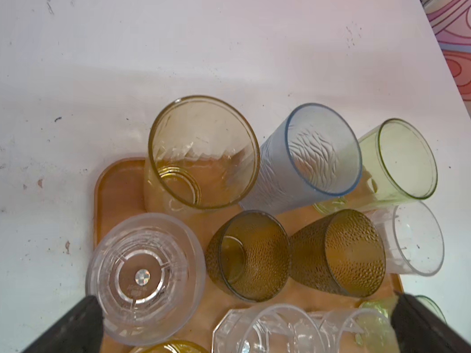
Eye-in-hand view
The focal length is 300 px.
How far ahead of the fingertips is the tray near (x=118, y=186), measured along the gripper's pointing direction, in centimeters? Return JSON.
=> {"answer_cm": 20.2}
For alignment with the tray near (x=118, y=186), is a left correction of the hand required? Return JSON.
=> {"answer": true}
